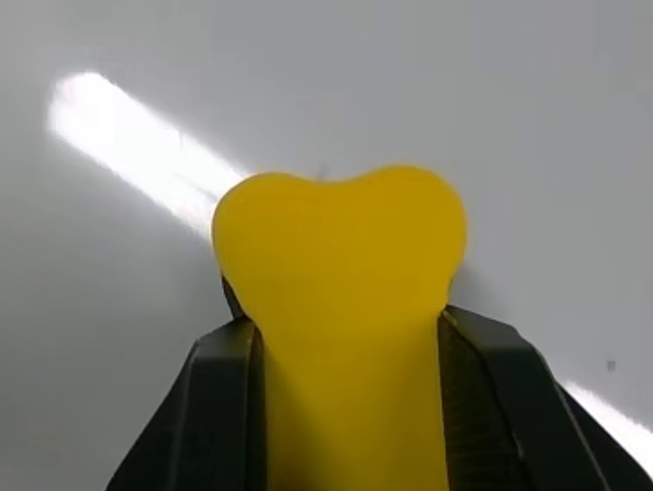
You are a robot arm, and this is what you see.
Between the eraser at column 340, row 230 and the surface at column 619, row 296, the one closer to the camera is the eraser at column 340, row 230.
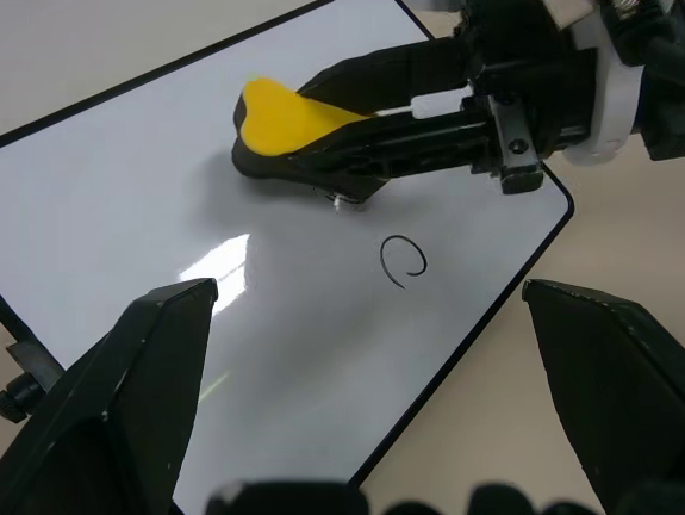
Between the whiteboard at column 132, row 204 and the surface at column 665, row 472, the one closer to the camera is the surface at column 665, row 472.
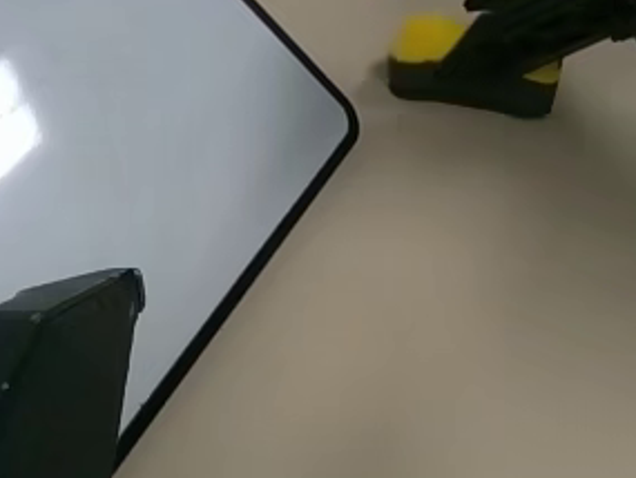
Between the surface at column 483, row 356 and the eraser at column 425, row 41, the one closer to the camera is the surface at column 483, row 356.
